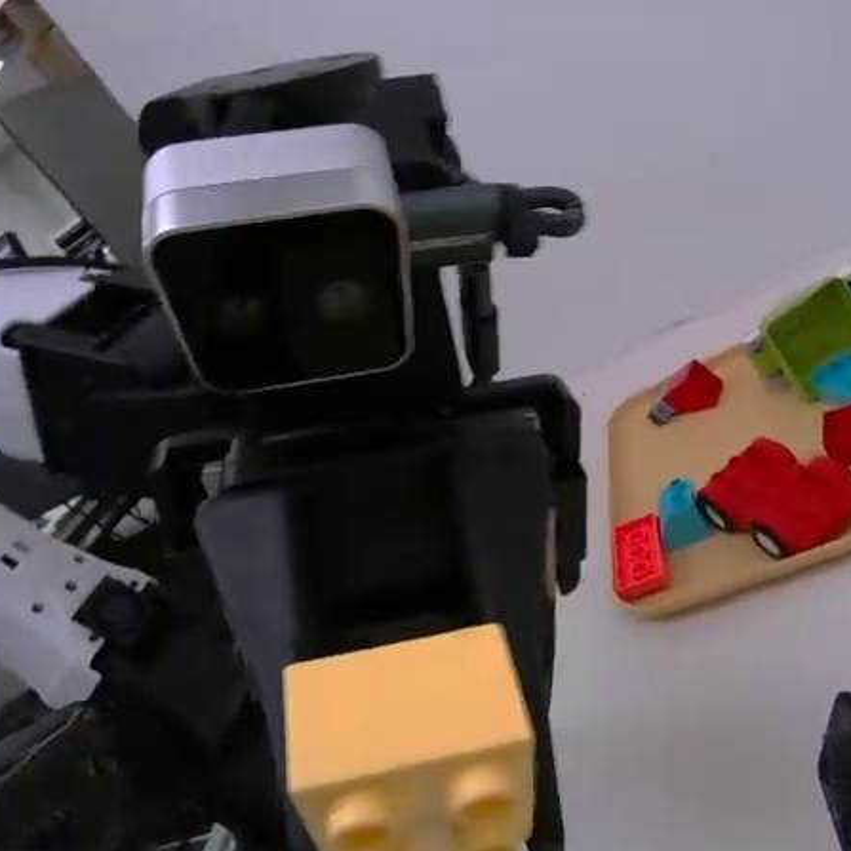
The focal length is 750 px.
**Moving straight at a fixed speed, which of the red car or the paler yellow block at (412, 732) would take the camera fewer seconds to touch? Answer in JSON.**
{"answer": "the paler yellow block"}

**If a cloth were dragged sideways across the view toward the left, which would be the final one it met, the paler yellow block at (412, 732) or the red car? Answer in JSON.**
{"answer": "the paler yellow block"}

**If the paler yellow block at (412, 732) is nudged a bit to the left in the camera view, does the horizontal gap between it and the red car shrink? Answer in JSON.**
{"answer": "no"}

**If the photo were flipped upside down, which of the paler yellow block at (412, 732) or the red car would end up nearer the top edge? Answer in JSON.**
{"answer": "the paler yellow block"}

**Comparing closeness to the camera, which of these claims is accurate: the paler yellow block at (412, 732) is nearer or the red car is nearer? Answer in JSON.**
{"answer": "the paler yellow block is nearer"}

